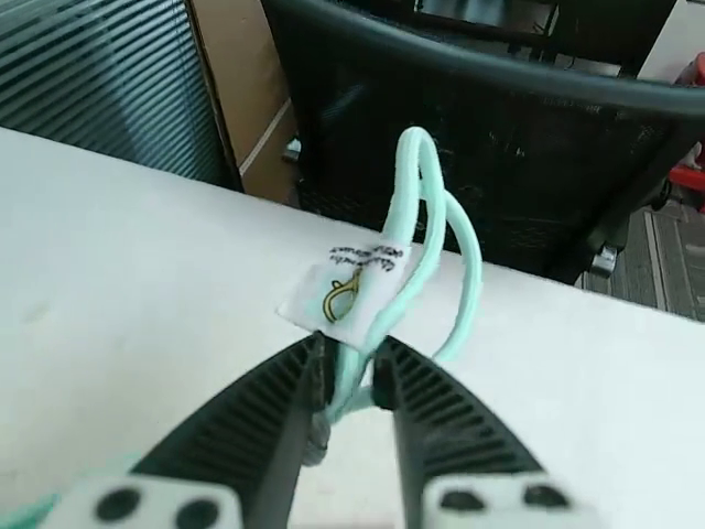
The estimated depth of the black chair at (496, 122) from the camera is 20.9 in.
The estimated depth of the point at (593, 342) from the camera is 19.0 in.
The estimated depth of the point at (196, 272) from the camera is 19.2 in.
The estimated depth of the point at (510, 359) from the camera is 18.0 in.
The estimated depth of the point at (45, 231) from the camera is 20.1 in.
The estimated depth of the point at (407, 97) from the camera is 21.2 in.
